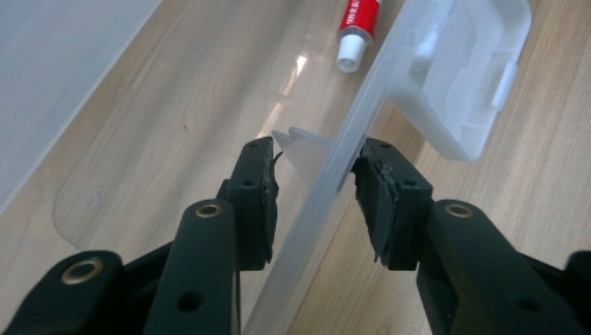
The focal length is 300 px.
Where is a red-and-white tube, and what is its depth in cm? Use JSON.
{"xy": [360, 17], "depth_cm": 17.1}
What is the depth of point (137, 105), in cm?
21.1
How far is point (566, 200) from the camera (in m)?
0.147
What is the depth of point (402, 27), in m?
0.083
